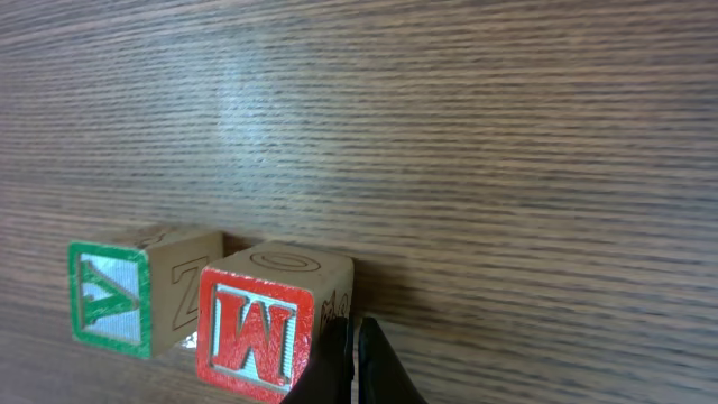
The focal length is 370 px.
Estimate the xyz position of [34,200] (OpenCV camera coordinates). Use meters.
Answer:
(-0.130, 0.000, 0.145)

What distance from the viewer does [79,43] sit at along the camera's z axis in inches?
5.11

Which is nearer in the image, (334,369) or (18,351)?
(334,369)

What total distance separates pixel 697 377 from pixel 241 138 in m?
0.134

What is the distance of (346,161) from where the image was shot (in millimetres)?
105

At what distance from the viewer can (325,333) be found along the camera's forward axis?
8.1 cm

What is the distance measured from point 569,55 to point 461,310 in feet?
0.227

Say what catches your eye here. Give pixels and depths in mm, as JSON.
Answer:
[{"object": "green block", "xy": [112, 297], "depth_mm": 97}, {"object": "table", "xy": [505, 135], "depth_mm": 91}, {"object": "red block", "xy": [256, 334], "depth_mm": 84}]

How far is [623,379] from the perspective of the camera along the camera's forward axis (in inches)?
3.51

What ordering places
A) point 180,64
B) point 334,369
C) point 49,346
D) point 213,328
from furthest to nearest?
point 49,346 > point 180,64 > point 213,328 > point 334,369

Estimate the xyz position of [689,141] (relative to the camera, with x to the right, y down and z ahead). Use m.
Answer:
(0.074, -0.013, 0.080)

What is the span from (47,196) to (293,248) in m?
0.110

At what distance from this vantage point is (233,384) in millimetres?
87

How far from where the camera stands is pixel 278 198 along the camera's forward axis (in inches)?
4.41

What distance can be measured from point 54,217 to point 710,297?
21.0cm

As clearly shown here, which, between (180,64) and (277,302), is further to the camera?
(180,64)

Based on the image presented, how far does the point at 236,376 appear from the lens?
86 mm

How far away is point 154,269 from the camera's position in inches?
3.68
